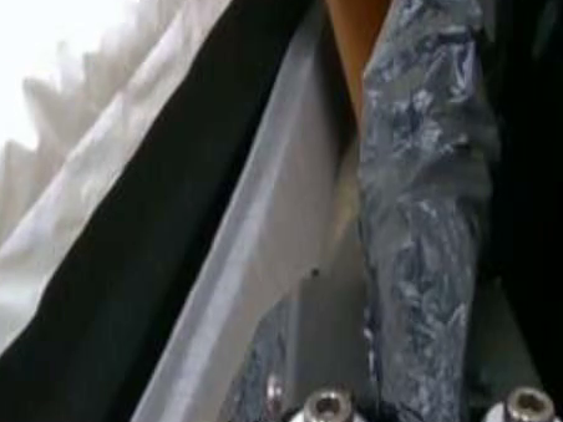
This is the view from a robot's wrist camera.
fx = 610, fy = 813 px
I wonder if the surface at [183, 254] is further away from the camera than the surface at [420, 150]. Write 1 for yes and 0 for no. 1
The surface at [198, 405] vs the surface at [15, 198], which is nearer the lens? The surface at [15, 198].
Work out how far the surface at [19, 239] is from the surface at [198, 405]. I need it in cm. 21.6 centimeters.
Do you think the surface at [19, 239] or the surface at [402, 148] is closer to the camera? The surface at [402, 148].
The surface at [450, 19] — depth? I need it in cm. 12.1 centimeters.
